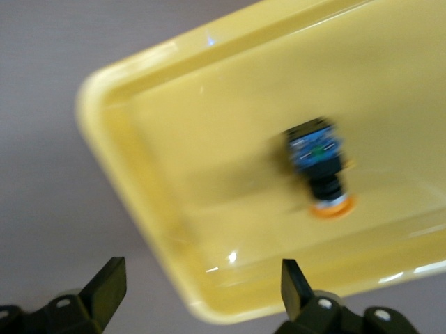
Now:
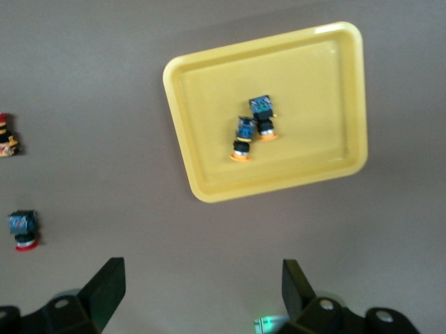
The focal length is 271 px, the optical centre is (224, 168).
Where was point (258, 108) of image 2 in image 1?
[308, 157]
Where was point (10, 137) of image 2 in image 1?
out of view
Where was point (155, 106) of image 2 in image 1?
[91, 171]
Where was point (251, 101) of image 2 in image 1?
[292, 141]
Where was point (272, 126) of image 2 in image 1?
[342, 191]
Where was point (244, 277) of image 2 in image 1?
out of view
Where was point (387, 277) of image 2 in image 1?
out of view
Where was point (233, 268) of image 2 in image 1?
out of view
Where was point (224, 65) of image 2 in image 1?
[220, 66]
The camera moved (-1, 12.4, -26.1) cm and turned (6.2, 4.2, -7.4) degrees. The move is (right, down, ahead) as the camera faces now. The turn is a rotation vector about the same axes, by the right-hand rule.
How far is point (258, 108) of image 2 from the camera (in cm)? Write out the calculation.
Same point in image 1: (308, 157)
Lens distortion: small
Without the rotation = (308, 157) rotated by (-6.2, -4.2, 7.4) degrees = (286, 196)
Shift in y = 196 - 108 = 88 px
Pixels from centre = 196 - 168 = 28 px
Depth = (focal length * move down - pixels from centre * move ahead) / shift = (271 * 12.4 - 28 * (-26.1)) / 88 = (3360.4 - (-730.8)) / 88 = 4091.2 / 88 = 46.5 cm
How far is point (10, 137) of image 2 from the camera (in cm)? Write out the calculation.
Same point in image 1: out of view, so can't triangulate
Depth ~ 47.9 cm
